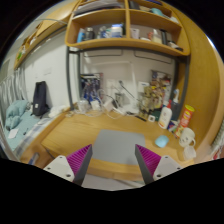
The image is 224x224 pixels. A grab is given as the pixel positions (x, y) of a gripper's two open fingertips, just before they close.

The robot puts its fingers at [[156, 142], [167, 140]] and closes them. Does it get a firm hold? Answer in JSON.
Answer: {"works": false, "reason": "too_narrow"}

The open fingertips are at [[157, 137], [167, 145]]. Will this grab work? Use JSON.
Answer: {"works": true}

